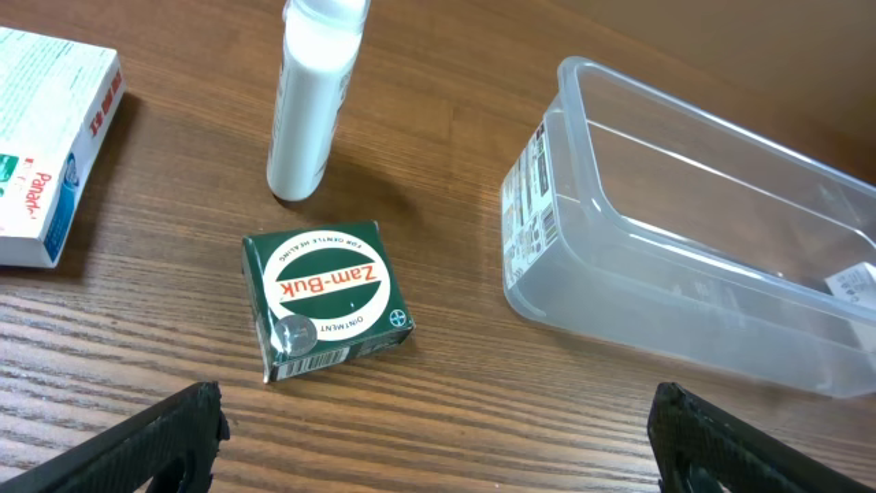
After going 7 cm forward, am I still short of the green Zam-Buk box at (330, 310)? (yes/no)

yes

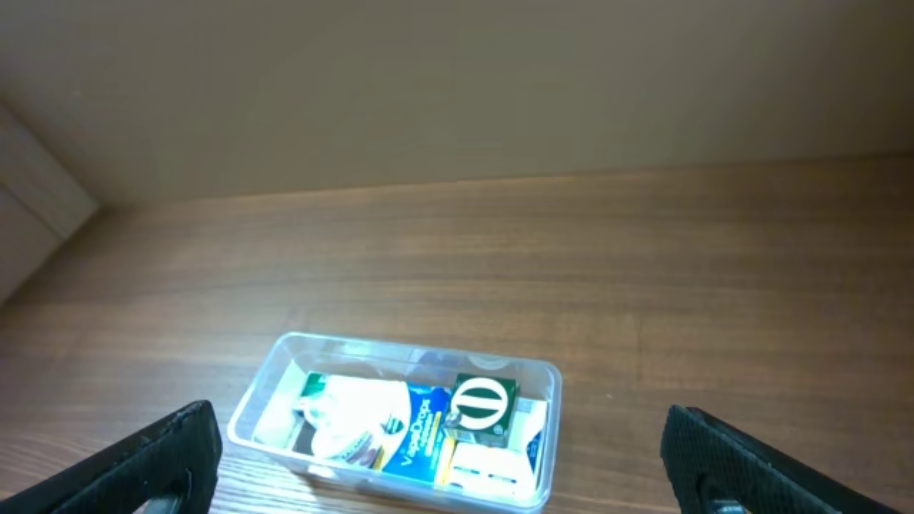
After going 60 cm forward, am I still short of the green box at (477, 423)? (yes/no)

no

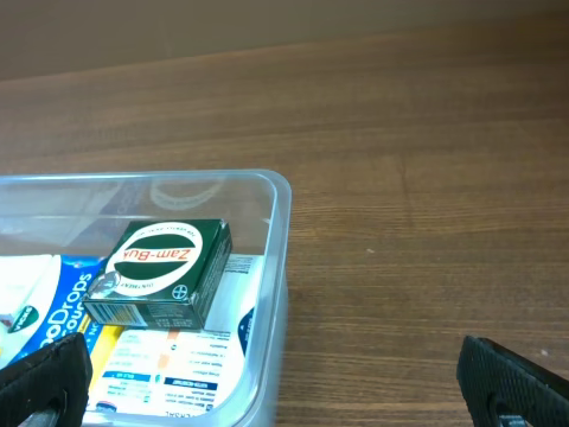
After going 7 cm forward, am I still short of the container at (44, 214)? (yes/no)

yes

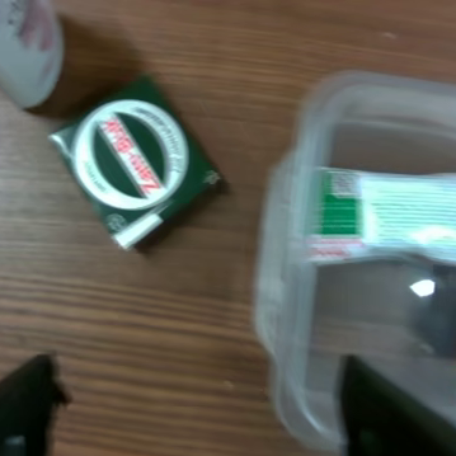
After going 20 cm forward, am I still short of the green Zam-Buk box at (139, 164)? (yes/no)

no

